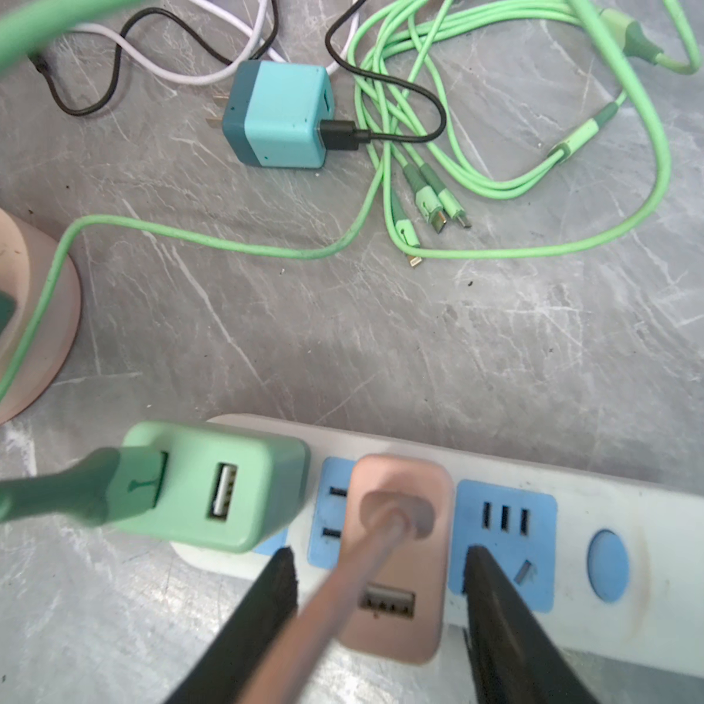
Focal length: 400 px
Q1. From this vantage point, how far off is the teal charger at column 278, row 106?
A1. 7.2 inches

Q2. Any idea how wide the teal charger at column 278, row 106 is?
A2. 1.9 inches

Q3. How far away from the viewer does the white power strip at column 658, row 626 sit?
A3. 4.9 inches

